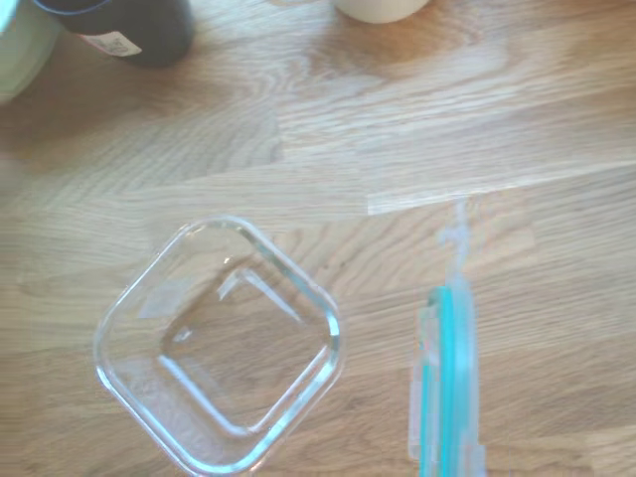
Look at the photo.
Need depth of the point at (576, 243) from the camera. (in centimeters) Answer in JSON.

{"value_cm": 37.0}

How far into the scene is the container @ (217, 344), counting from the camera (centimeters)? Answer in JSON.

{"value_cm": 40.3}

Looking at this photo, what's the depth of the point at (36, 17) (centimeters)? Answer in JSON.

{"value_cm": 39.7}

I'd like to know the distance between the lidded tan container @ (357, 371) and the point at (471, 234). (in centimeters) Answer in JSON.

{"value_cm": null}

